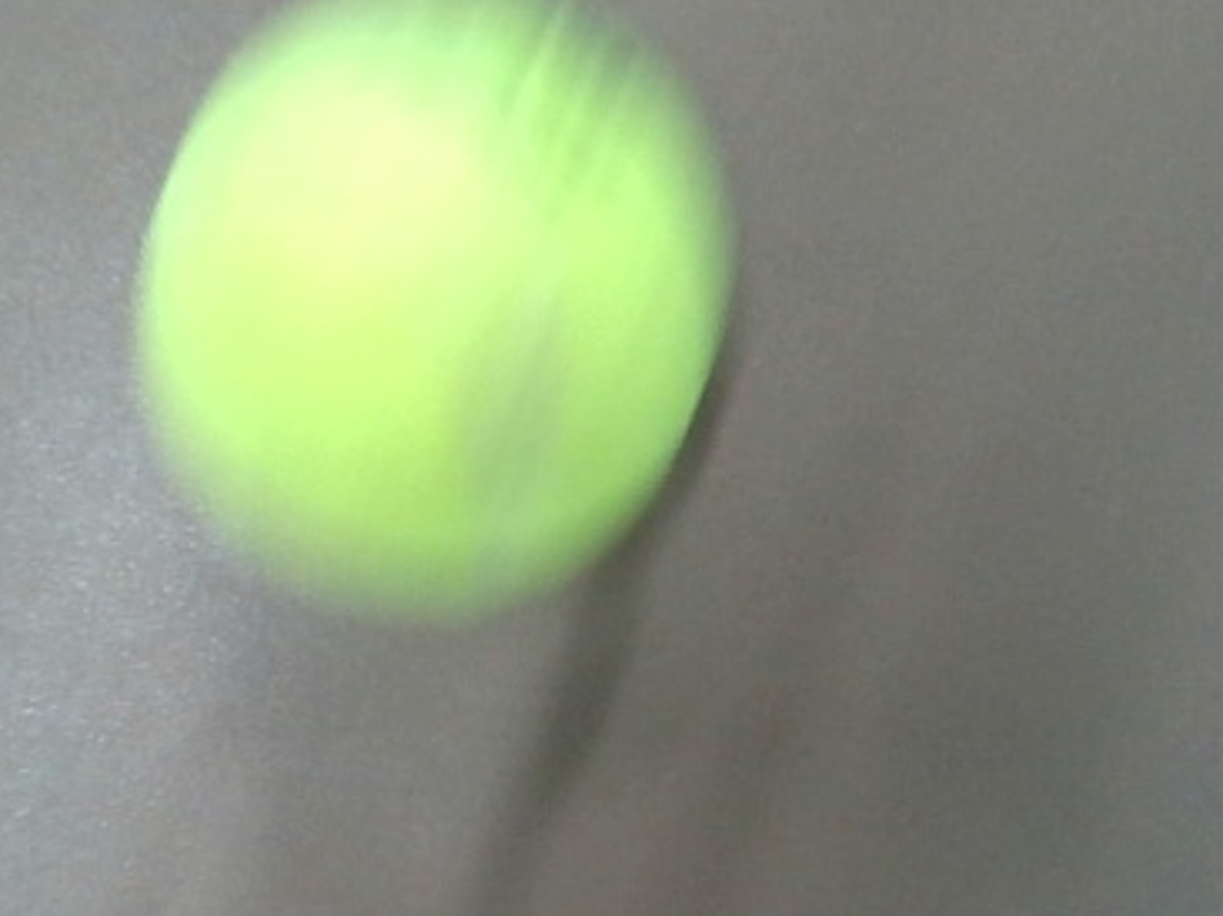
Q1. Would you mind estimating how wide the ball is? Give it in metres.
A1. Approx. 0.077 m.

